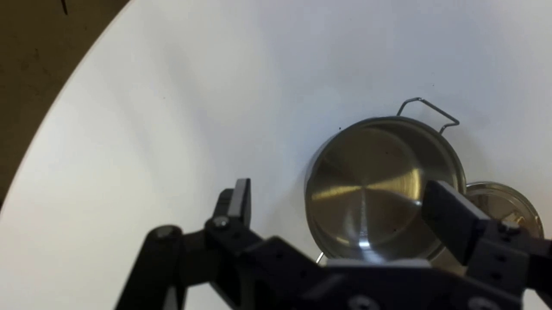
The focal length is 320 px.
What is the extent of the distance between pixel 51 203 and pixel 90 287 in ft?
0.214

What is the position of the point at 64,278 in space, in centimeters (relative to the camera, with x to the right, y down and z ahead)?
(-15.0, 8.6, 22.3)

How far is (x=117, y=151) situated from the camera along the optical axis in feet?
0.709

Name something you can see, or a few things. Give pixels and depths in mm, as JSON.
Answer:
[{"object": "silver pot", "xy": [366, 180], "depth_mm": 216}]

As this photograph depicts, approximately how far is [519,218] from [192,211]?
0.232 m

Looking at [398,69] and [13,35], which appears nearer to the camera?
[398,69]

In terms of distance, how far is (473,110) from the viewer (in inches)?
8.99

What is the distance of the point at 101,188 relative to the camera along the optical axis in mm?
218

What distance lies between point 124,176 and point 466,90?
0.249 m

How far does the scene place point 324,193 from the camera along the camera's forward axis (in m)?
0.217

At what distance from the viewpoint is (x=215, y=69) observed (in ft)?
0.704

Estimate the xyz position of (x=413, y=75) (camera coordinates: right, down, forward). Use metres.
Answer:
(0.096, -0.057, 0.223)

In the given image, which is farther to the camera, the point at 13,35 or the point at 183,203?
the point at 13,35

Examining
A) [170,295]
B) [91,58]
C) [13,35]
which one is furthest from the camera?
[13,35]

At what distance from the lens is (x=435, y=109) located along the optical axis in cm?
22.4

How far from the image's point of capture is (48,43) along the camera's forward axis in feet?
3.008

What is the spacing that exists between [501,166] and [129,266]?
279 millimetres

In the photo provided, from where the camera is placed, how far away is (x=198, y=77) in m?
0.214
